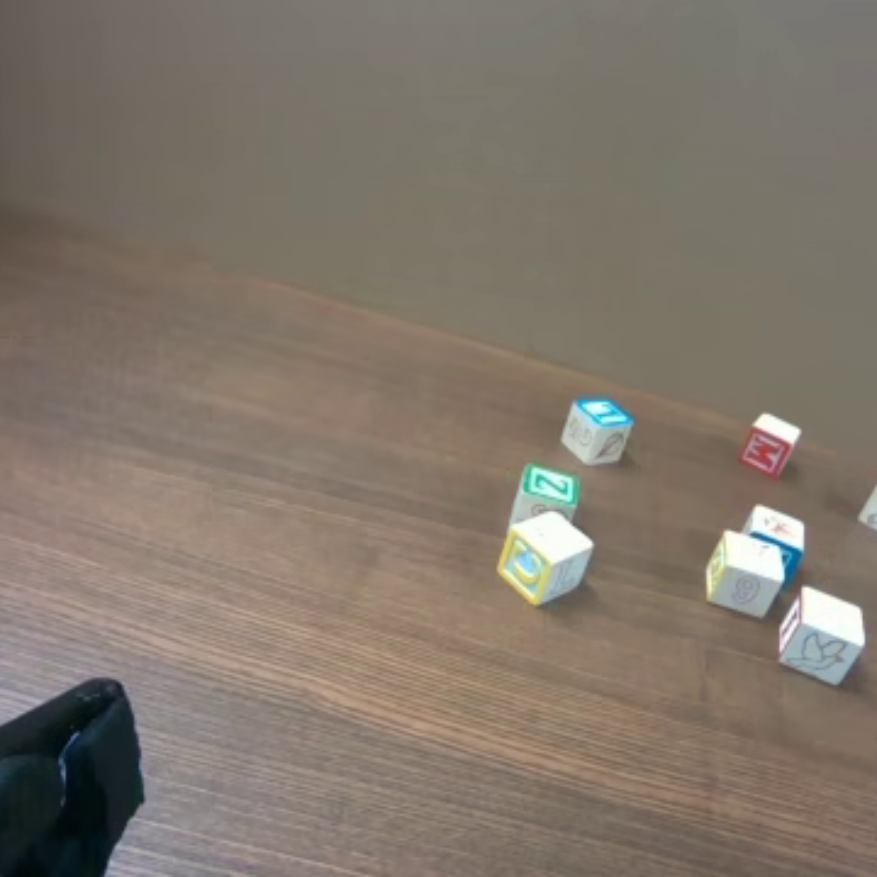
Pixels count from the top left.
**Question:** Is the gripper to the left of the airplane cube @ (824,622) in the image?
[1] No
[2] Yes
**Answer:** 2

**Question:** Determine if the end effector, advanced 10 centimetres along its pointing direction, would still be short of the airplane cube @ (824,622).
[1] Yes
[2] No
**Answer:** 1

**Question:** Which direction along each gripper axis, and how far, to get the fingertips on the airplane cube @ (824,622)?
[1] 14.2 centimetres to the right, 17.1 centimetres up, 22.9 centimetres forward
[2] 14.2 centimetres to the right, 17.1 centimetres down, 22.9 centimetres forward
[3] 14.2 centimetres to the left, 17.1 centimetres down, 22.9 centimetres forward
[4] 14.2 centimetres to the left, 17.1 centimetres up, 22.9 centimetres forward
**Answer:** 2

